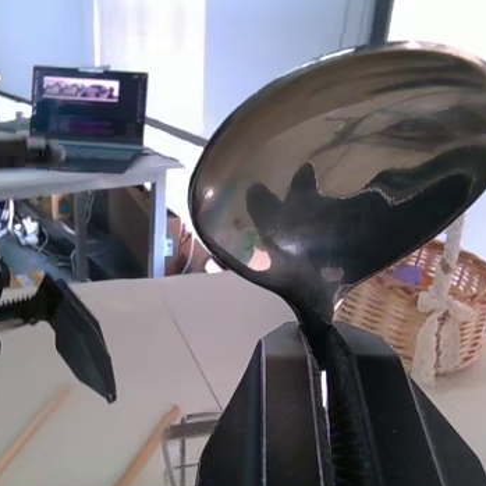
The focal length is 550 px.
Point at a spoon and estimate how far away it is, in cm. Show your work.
Location: (355, 158)
Opposite edges: (238, 274), (457, 51)
Size in the image = √((457 - 238)² + (274 - 51)²) = 313 px
Actual size ≈ 5.2 cm
Depth = focal length · actual size / size in the image = 550 · 5.2 / 313 = 9.1 cm
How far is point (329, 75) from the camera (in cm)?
9.2
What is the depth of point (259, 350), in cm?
8.5
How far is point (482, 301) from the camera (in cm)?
65.9
